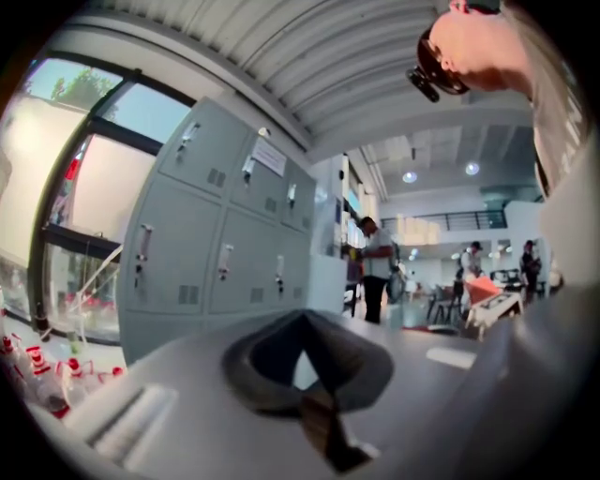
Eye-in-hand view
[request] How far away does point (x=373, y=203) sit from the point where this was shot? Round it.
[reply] approx. 20 feet
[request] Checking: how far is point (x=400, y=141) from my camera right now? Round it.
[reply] approx. 12 feet
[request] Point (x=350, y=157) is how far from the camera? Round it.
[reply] approx. 15 feet
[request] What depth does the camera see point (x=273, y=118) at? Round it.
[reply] approx. 4 feet
